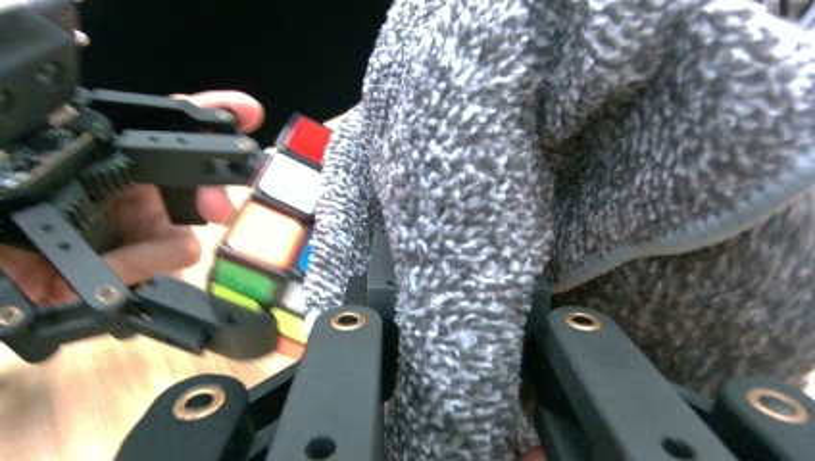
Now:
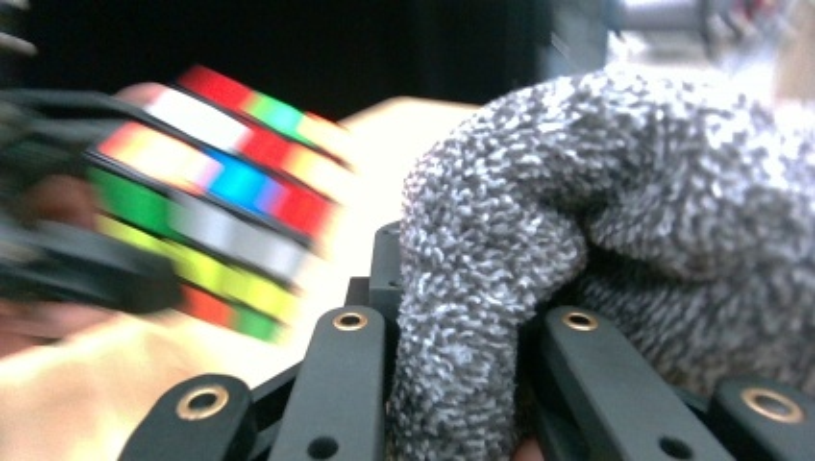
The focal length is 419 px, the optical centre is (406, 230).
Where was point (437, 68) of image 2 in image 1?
hidden
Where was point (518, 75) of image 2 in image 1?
hidden
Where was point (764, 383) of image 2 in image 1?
on the gripper
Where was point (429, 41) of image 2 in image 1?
hidden
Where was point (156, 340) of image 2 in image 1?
hidden
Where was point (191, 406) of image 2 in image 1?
on the gripper
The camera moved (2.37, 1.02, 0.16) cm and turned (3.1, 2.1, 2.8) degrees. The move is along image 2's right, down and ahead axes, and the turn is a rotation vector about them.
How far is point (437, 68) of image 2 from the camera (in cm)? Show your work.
Match in image 1: hidden, so can't triangulate
Estimated depth ≈ 144.0 cm
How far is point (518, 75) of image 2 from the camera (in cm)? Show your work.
Match in image 1: hidden, so can't triangulate
Estimated depth ≈ 137.5 cm
